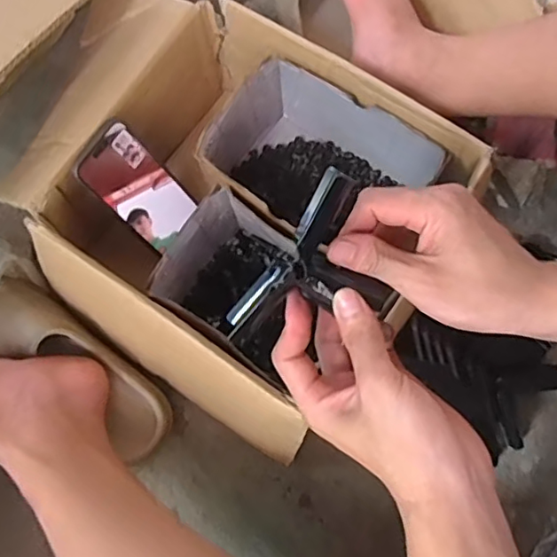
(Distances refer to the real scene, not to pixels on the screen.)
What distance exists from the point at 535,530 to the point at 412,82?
447 millimetres

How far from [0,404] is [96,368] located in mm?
88

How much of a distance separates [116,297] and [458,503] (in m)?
0.320

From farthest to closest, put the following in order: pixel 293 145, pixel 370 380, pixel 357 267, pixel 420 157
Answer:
pixel 293 145, pixel 420 157, pixel 357 267, pixel 370 380

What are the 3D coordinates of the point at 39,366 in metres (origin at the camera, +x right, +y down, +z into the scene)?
(-0.210, 0.078, 0.514)

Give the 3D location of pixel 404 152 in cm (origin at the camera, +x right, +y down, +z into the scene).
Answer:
(12.9, -12.9, 60.1)

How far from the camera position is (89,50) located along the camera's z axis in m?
0.629

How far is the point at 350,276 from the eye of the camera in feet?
1.166

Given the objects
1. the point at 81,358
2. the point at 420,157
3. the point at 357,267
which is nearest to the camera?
the point at 357,267

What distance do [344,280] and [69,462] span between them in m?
0.281

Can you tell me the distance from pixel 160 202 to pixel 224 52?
191mm

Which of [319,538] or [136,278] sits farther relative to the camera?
[136,278]

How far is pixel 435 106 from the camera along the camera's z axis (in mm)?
589

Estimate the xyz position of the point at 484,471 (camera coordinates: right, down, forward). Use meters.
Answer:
(0.112, 0.105, 0.319)

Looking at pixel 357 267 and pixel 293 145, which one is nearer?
pixel 357 267

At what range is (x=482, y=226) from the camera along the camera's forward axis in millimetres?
336

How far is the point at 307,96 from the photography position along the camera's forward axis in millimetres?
609

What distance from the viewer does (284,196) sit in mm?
633

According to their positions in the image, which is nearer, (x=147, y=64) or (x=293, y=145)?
(x=147, y=64)

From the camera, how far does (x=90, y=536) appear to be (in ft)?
1.425

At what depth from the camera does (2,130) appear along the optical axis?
2.293 ft

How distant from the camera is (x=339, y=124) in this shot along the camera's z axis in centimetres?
62.3

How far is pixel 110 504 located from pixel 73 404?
0.097 m
